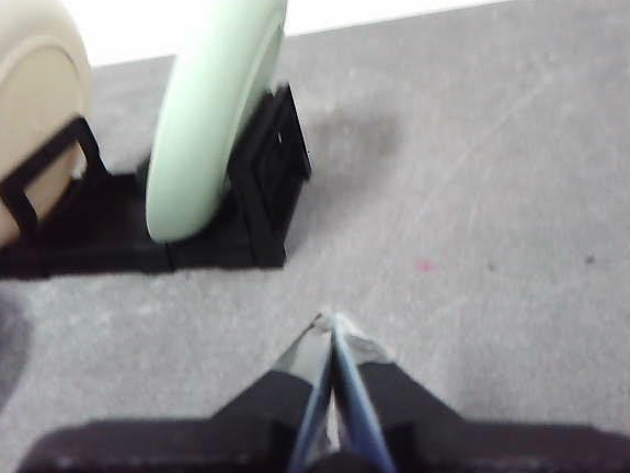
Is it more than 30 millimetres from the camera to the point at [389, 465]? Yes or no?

yes

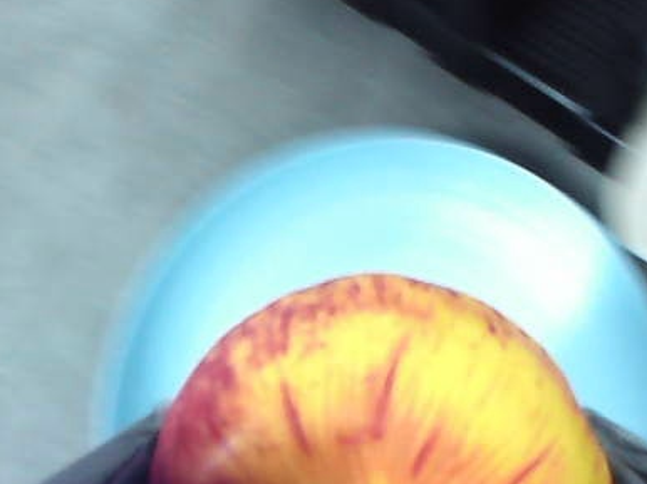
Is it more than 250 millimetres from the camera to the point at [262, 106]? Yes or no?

yes

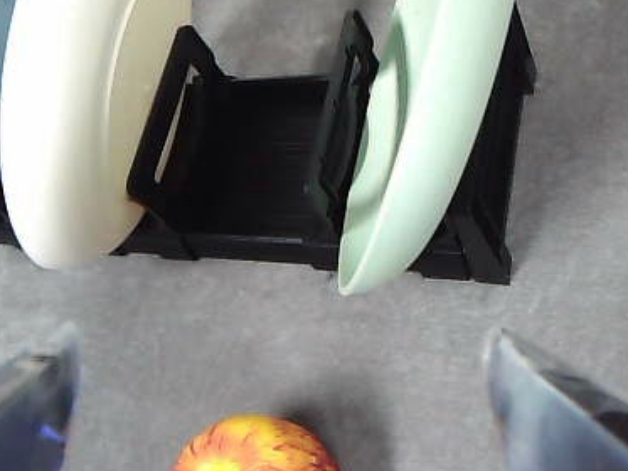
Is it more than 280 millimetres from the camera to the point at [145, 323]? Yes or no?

yes

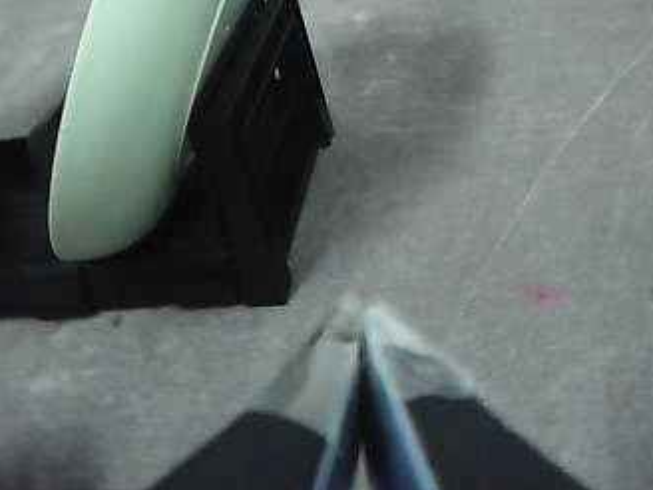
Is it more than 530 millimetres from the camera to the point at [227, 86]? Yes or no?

no

